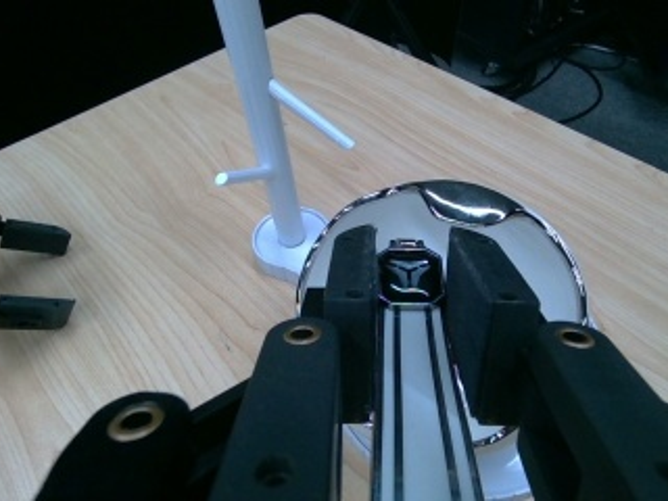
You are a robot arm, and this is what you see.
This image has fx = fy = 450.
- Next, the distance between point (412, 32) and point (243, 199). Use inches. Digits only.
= 47.9
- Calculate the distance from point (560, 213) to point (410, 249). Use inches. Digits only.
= 10.5
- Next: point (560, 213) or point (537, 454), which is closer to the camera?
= point (537, 454)
